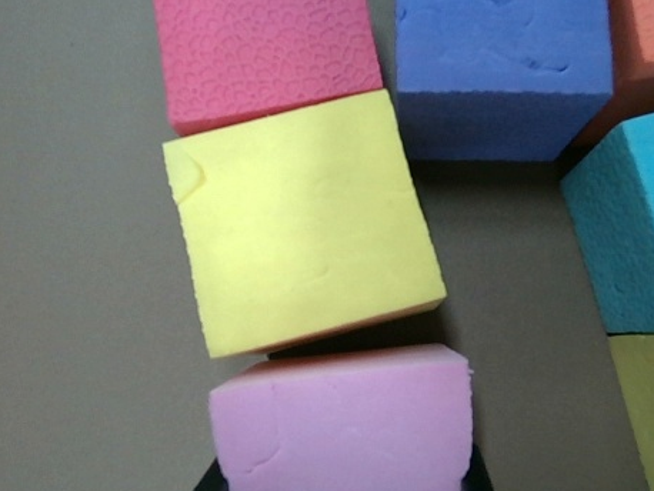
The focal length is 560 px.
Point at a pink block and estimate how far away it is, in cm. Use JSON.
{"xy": [260, 7], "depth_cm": 15.2}
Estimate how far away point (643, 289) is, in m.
0.161
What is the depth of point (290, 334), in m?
0.142
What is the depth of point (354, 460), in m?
0.130
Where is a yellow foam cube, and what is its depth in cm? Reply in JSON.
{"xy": [304, 227], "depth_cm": 14.5}
